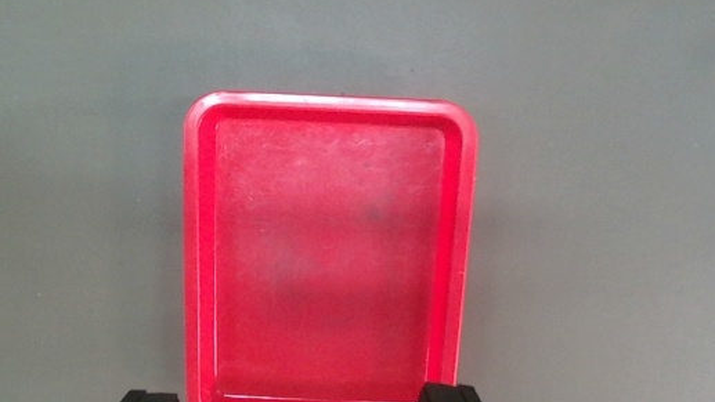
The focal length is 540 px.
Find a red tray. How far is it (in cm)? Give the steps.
Position in the image: (327, 205)
Opposite edges: (186, 260), (465, 271)
Size in the image = √((465 - 186)² + (271 - 260)²) = 279 px
Real size ≈ 26.4 cm
Depth = focal length × real size / size in the image = 540 × 26.4 / 279 = 51.1 cm
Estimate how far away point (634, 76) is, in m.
0.495
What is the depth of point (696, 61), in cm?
49.1
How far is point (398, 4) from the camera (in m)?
0.485
